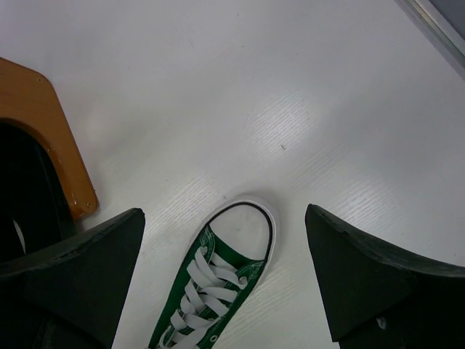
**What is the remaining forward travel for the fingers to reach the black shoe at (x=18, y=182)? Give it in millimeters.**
110

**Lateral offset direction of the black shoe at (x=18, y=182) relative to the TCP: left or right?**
left

